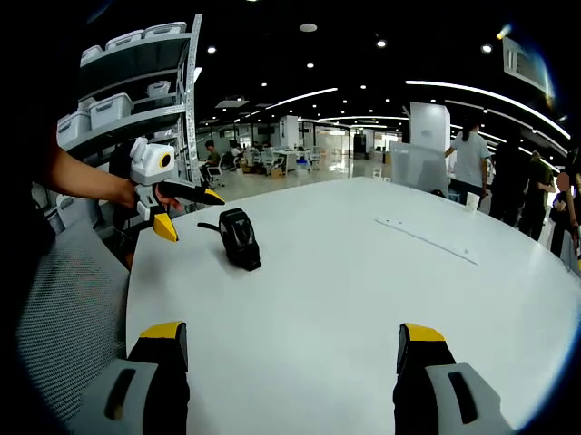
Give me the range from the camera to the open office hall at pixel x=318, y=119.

4814 millimetres

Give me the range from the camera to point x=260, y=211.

540 millimetres

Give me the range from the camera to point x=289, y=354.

168 millimetres

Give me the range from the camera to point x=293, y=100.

4510 millimetres

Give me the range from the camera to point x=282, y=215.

506 millimetres

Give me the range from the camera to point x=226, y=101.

4157 millimetres

